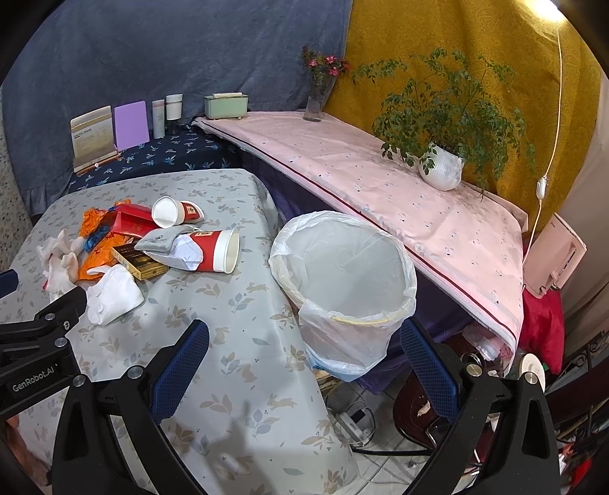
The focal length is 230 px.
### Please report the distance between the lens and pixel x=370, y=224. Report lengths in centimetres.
Approximately 45.3 centimetres.

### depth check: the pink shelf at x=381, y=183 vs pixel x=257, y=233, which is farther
I think the pink shelf at x=381, y=183.

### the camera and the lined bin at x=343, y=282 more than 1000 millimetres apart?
No

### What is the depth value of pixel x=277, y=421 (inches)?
7.7 inches.

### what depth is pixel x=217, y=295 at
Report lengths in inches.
Roughly 11.7 inches from the viewpoint.

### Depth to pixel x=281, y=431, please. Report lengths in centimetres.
Roughly 18.8 centimetres from the viewpoint.

